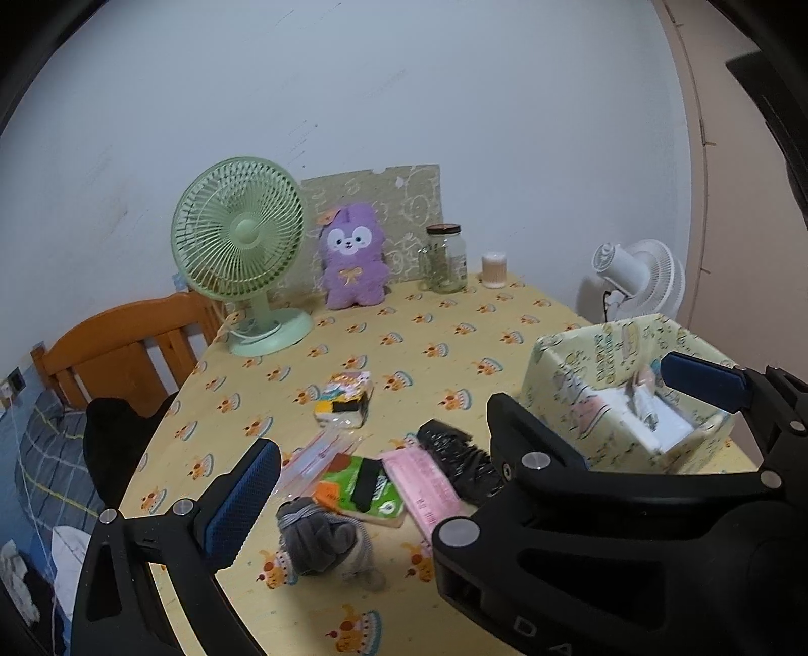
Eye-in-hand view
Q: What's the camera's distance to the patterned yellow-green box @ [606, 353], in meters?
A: 0.267
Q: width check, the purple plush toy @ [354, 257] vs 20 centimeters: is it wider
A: no
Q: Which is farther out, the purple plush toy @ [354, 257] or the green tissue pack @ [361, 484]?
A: purple plush toy
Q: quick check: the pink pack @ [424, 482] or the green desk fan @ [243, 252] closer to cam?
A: pink pack
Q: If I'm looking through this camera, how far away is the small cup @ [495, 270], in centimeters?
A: 63.2
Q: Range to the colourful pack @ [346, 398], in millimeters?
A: 329
